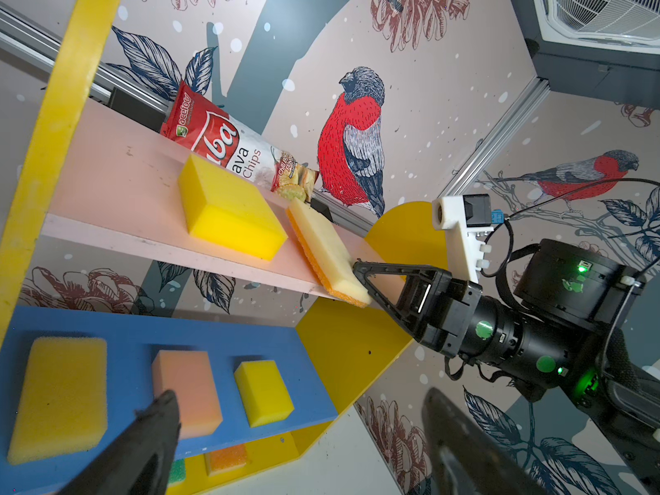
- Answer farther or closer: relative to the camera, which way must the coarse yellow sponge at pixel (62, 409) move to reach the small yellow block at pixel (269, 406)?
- Farther
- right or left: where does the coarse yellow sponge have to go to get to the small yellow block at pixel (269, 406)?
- Right
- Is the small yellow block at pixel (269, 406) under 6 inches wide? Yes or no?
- Yes
